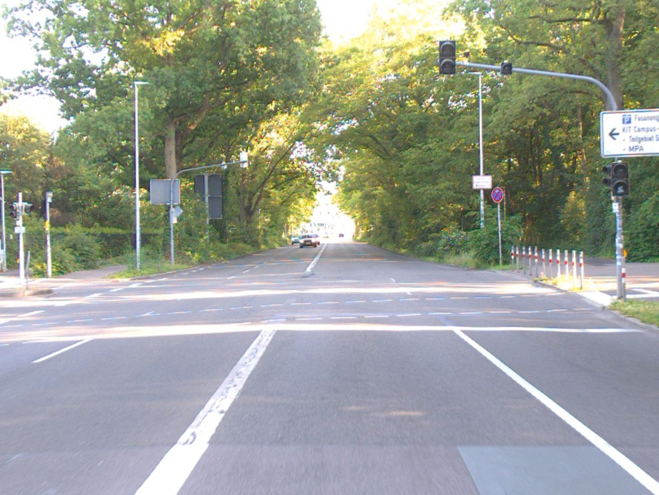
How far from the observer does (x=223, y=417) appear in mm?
8249

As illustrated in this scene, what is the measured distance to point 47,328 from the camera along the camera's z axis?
1912cm

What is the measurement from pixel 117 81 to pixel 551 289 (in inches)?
1589

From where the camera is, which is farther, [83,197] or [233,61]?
[83,197]

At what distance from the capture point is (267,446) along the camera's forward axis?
7.05 meters

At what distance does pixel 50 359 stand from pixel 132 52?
40.6 m

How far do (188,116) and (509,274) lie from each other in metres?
25.1

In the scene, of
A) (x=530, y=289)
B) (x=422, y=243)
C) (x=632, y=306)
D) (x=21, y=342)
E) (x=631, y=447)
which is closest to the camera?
(x=631, y=447)

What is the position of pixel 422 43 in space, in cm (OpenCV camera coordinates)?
(638, -1341, 6676)

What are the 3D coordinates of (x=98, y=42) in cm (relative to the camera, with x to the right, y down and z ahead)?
(-1141, -967, 4834)

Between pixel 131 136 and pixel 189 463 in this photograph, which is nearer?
pixel 189 463

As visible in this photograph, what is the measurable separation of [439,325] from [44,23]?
143 feet

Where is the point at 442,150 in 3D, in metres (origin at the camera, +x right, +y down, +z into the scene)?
(6.74, -5.53, 57.74)

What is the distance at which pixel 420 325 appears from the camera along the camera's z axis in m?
16.6

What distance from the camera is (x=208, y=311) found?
21.3 m

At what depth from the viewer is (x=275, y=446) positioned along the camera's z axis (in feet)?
23.1

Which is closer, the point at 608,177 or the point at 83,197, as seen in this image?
the point at 608,177

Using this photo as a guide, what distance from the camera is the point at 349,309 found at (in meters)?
19.9

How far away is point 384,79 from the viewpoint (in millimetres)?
73447

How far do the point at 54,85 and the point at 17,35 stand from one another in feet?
13.7

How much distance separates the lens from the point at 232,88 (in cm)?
5510

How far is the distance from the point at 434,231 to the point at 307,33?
56.1ft

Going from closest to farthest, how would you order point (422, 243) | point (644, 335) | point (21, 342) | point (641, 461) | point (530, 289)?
point (641, 461)
point (644, 335)
point (21, 342)
point (530, 289)
point (422, 243)
